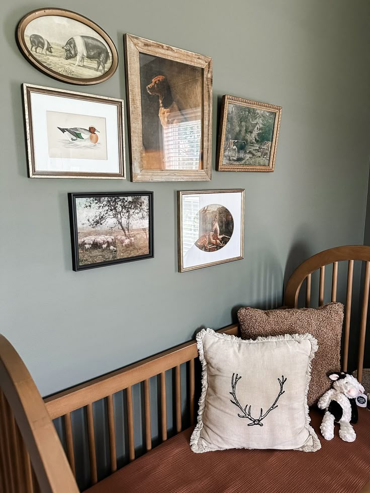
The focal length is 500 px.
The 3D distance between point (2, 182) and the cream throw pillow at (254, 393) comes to 4 feet.
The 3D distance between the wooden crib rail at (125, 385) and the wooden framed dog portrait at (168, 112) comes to 3 feet.
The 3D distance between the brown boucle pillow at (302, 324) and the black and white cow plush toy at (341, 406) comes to 1 foot.
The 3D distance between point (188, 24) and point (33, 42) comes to 2 feet.
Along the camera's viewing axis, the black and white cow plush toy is 7 feet out.
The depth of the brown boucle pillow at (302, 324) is 7 feet.
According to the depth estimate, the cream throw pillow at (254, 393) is 6 feet from the camera.
